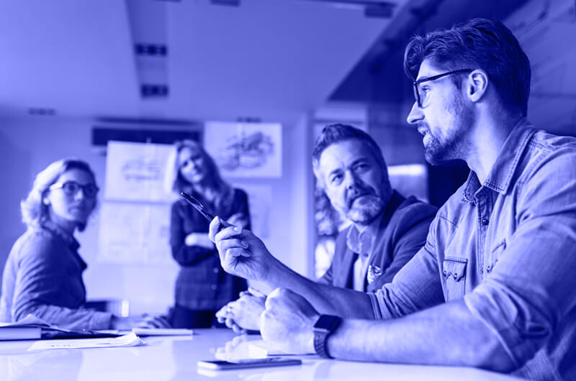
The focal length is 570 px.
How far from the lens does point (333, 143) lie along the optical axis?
84.7 inches

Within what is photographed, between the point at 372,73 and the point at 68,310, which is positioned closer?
the point at 68,310

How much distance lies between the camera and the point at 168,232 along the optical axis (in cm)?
366

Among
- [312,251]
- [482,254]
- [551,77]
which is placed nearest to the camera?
[482,254]

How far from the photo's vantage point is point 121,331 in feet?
6.05

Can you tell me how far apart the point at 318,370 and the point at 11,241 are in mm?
2971

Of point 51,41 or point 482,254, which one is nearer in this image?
point 482,254

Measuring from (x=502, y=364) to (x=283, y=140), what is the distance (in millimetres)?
3170

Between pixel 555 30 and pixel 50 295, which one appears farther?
pixel 555 30

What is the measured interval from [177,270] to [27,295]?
143 cm

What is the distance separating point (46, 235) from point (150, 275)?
1346mm

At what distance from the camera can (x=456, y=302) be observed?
2.85 feet

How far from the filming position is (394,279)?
56.2 inches

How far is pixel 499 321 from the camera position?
81cm

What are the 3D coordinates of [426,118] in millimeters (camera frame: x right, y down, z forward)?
(321, -166, 1325)

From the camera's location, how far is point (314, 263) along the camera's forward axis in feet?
12.5

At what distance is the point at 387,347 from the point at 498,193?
461mm

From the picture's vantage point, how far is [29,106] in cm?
366

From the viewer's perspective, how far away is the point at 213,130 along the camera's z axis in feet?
12.6

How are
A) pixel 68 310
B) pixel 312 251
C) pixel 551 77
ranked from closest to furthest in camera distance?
pixel 68 310 → pixel 551 77 → pixel 312 251

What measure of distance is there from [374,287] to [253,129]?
2448 mm

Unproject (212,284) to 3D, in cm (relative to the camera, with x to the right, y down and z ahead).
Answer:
(-42, 52, 318)

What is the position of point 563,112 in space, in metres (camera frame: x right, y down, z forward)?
(1.44, -0.41, 2.98)
